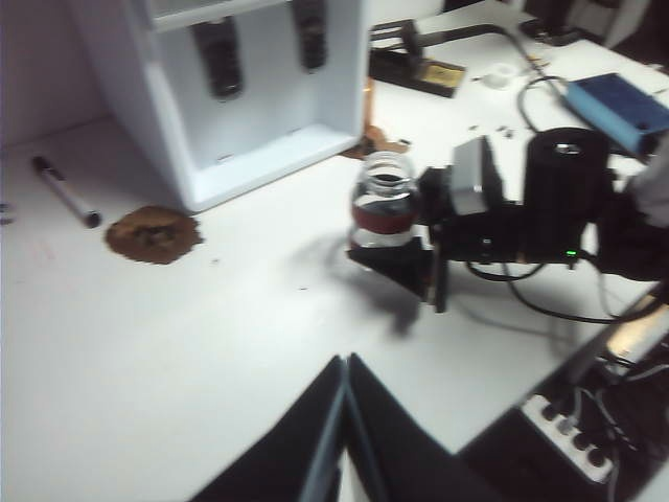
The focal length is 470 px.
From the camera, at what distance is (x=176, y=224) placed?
0.536 meters

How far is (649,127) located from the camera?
0.628 metres

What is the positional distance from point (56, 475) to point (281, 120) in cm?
43.0

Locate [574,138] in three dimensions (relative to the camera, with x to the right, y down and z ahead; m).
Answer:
(0.176, -0.087, 0.364)

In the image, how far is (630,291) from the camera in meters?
0.499

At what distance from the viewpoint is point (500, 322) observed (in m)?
0.465

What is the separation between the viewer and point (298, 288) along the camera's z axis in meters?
0.481

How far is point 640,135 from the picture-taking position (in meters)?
0.622

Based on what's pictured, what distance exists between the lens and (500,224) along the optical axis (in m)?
0.389

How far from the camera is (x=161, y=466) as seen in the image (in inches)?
14.47

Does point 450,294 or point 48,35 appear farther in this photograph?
point 48,35

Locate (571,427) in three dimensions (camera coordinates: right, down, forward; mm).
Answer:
(592, 453, 1239)

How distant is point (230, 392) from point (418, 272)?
0.191m

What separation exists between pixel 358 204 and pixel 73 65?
1.502 ft

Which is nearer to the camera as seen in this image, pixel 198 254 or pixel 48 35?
pixel 198 254

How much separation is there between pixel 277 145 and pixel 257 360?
29.0 cm

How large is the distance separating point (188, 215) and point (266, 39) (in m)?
0.210

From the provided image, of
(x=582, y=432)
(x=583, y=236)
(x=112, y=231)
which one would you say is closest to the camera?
(x=583, y=236)

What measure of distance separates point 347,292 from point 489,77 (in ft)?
1.562

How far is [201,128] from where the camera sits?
52.6 centimetres

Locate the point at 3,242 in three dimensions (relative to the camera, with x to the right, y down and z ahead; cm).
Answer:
(-36.9, -1.2, 51.6)

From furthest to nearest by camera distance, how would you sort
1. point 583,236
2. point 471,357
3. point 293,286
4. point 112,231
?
point 112,231
point 293,286
point 471,357
point 583,236
